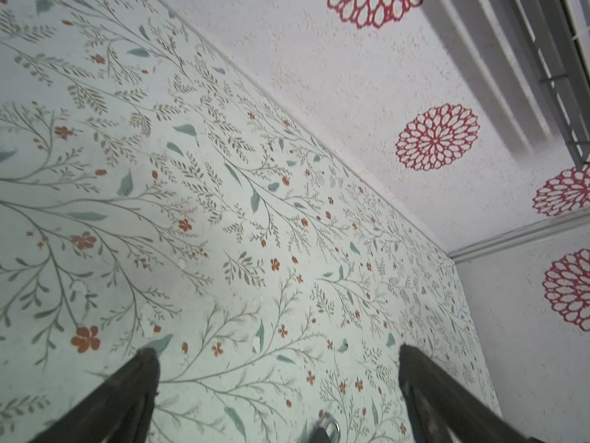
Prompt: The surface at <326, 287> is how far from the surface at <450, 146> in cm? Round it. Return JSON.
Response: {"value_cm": 48}

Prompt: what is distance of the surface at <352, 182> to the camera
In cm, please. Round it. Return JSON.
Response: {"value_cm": 60}

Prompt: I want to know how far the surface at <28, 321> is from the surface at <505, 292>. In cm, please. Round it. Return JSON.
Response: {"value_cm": 103}

